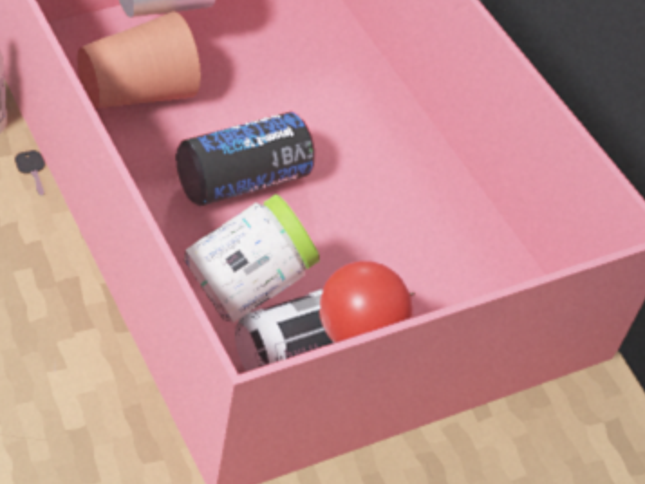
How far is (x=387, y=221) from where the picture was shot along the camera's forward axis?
1.36 m

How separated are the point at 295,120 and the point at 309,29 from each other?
22.0 cm

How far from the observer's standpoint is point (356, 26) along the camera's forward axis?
5.067 feet

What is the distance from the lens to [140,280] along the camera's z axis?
1165 mm

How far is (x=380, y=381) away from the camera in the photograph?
1.12 metres

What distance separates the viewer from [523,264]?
1355 millimetres

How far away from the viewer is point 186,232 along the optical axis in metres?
1.32

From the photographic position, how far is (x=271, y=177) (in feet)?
4.37

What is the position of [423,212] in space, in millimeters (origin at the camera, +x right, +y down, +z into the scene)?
(98, -29, 1380)

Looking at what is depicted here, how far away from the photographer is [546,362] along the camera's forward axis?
123.9 cm

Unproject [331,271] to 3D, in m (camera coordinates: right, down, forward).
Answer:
(0.008, 0.028, 1.314)

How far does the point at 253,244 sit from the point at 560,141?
0.30 meters

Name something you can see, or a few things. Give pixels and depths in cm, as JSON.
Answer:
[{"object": "jar", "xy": [252, 259], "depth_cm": 116.2}]
